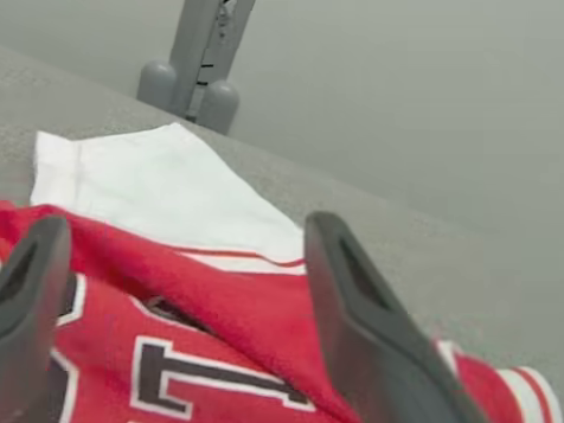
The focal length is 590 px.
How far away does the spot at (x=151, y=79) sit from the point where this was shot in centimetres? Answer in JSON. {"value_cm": 61.7}
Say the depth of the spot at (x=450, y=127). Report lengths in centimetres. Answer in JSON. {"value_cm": 61.7}
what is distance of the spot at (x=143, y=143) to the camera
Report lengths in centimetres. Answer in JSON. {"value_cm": 31.1}
